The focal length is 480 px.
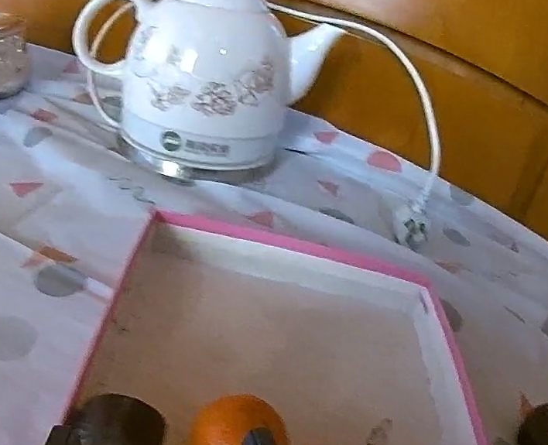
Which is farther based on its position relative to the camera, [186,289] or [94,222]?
[94,222]

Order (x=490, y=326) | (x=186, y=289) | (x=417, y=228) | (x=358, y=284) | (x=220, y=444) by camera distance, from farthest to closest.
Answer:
(x=417, y=228), (x=490, y=326), (x=358, y=284), (x=186, y=289), (x=220, y=444)

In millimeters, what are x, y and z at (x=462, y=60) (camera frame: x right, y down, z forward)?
(211, -179, 469)

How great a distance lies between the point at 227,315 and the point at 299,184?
0.21 m

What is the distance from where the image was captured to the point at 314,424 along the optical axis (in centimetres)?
21.4

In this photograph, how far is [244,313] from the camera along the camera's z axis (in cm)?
26.8

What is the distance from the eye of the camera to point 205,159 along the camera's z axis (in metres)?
0.40

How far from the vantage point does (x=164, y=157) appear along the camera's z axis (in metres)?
0.40

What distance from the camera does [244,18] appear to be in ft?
1.20

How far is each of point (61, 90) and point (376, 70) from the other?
35.8cm

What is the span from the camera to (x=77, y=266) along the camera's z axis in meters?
0.27

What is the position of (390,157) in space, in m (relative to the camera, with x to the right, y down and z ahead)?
(0.125, -0.071, 0.492)

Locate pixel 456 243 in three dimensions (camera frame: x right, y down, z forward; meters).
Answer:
(0.183, 0.014, 0.452)

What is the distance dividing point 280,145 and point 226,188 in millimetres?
146

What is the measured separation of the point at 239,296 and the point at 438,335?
0.407 feet

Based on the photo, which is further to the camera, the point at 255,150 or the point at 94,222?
the point at 255,150

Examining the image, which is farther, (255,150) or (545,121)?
(545,121)

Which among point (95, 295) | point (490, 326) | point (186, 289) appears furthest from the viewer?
point (490, 326)

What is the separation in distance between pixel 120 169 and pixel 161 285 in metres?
0.15

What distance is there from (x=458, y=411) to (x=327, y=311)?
0.10m

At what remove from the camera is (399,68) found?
49.0 centimetres

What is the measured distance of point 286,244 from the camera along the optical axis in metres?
0.30

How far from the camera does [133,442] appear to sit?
144 millimetres
